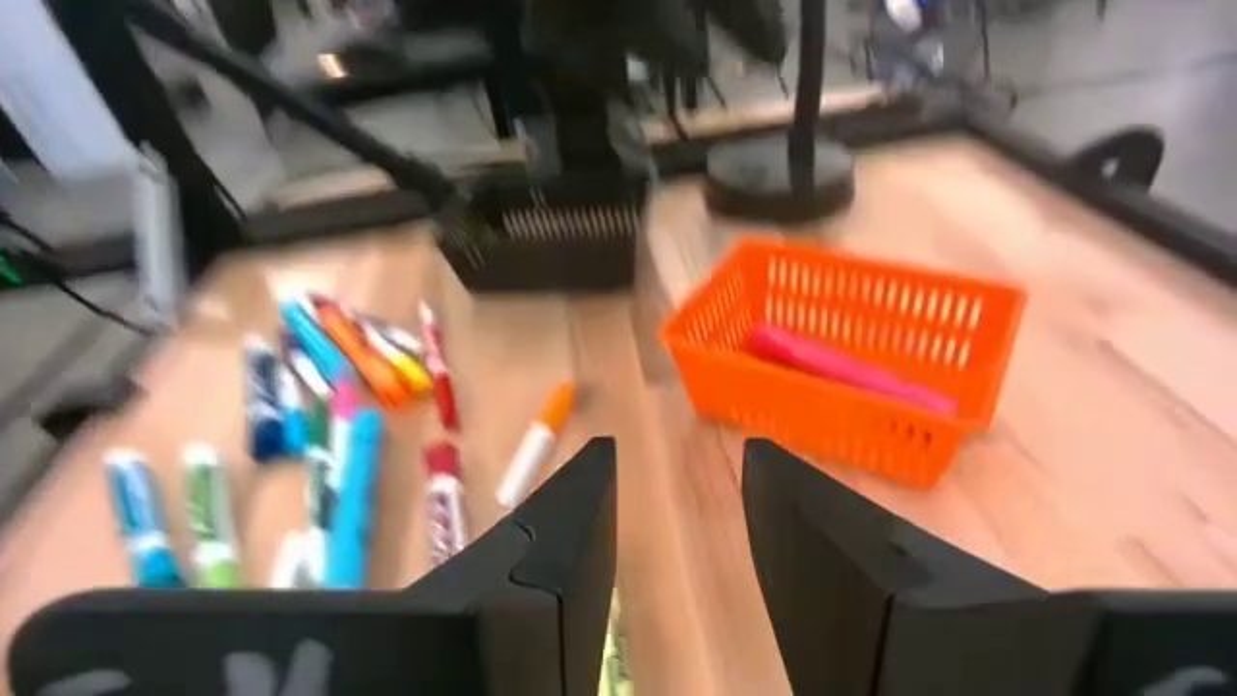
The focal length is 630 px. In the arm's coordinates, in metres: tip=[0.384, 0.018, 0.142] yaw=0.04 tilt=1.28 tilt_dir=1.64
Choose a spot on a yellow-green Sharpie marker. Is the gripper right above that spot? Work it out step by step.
Yellow-green Sharpie marker: at (217, 563)
Spot straight below the gripper: below the picture
Offset right in the picture ~ -0.210 m
Offset up in the picture ~ 0.092 m
Picture right, in the arm's axes = (cos(yaw), sin(yaw)) = (cos(0.04), sin(0.04)) = (0.999, 0.040)
Picture up, in the arm's axes = (-sin(yaw), cos(yaw)) = (-0.040, 0.999)
Move = offset right * picture right + offset up * picture up = -0.210 * (0.999, 0.040) + 0.092 * (-0.040, 0.999) = (-0.213, 0.084) m
Target = tip + move = (0.384, 0.018) + (-0.213, 0.084) = (0.171, 0.102) m
Distance to move = sqrt((-0.213)**2 + 0.084**2) = 0.229 m
Lined up (within 0.02 m)? 0.229 >= 0.02, so no
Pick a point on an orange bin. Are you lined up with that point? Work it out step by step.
Orange bin: at (924, 321)
Spot straight below the gripper: below the picture
Offset right in the picture ~ 0.144 m
Offset up in the picture ~ 0.205 m
Picture right, in the arm's axes = (cos(yaw), sin(yaw)) = (cos(0.04), sin(0.04)) = (0.999, 0.040)
Picture up, in the arm's axes = (-sin(yaw), cos(yaw)) = (-0.040, 0.999)
Move = offset right * picture right + offset up * picture up = 0.144 * (0.999, 0.040) + 0.205 * (-0.040, 0.999) = (0.136, 0.211) m
Target = tip + move = (0.384, 0.018) + (0.136, 0.211) = (0.520, 0.229) m
Distance to move = sqrt(0.136**2 + 0.211**2) = 0.251 m
Lined up (within 0.02 m)? 0.251 >= 0.02, so no
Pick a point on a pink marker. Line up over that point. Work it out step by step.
Pink marker: at (776, 345)
Spot straight below the gripper: below the picture
Offset right in the picture ~ 0.066 m
Offset up in the picture ~ 0.215 m
Picture right, in the arm's axes = (cos(yaw), sin(yaw)) = (cos(0.04), sin(0.04)) = (0.999, 0.040)
Picture up, in the arm's axes = (-sin(yaw), cos(yaw)) = (-0.040, 0.999)
Move = offset right * picture right + offset up * picture up = 0.066 * (0.999, 0.040) + 0.215 * (-0.040, 0.999) = (0.057, 0.217) m
Target = tip + move = (0.384, 0.018) + (0.057, 0.217) = (0.441, 0.235) m
Distance to move = sqrt(0.057**2 + 0.217**2) = 0.224 m
Lined up before the move (within 0.02 m)? 0.224 >= 0.02, so no
